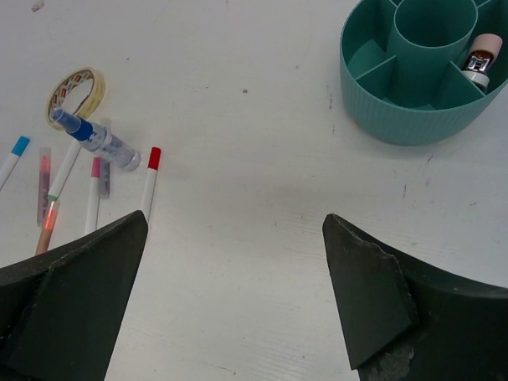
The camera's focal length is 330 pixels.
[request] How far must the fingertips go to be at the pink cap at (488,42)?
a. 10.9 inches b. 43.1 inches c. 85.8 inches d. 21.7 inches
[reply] a. 10.9 inches
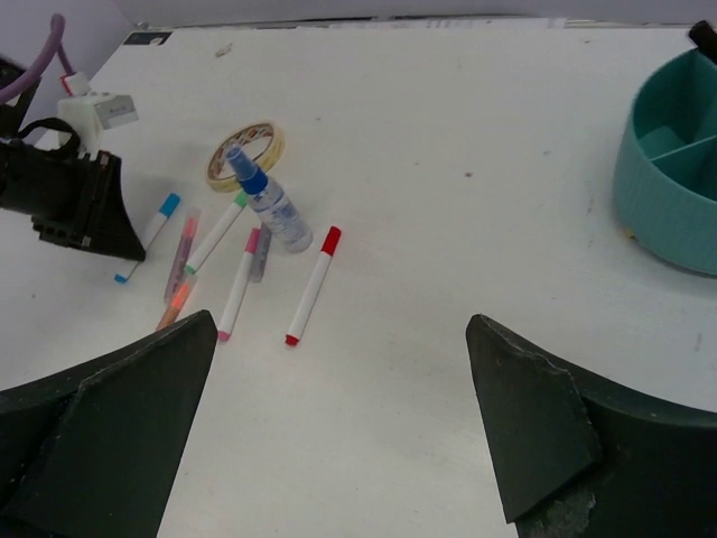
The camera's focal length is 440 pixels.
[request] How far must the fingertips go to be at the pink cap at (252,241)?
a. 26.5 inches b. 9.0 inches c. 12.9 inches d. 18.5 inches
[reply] c. 12.9 inches
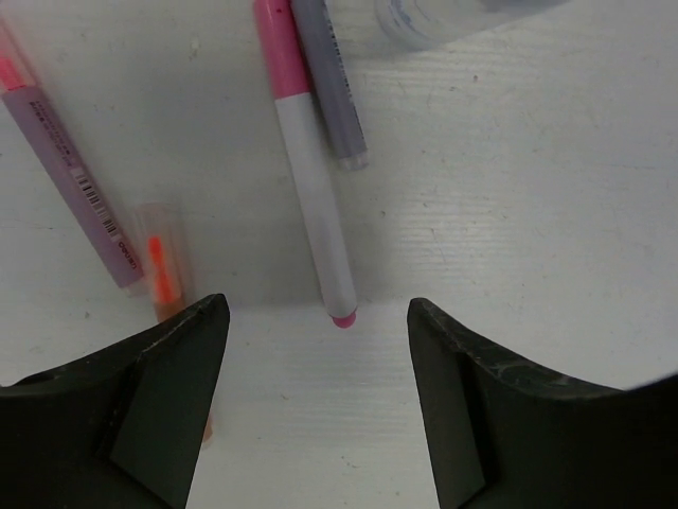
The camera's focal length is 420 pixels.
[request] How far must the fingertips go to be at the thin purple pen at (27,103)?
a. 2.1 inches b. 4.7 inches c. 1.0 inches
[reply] b. 4.7 inches
